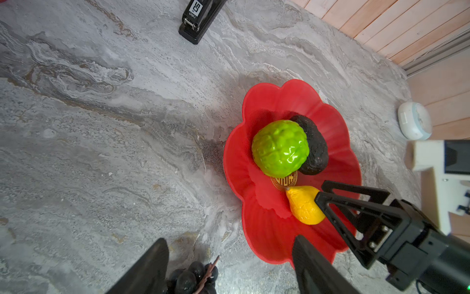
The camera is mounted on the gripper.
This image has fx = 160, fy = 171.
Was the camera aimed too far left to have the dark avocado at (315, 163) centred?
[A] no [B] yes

[B]

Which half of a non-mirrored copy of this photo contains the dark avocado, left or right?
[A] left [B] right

[B]

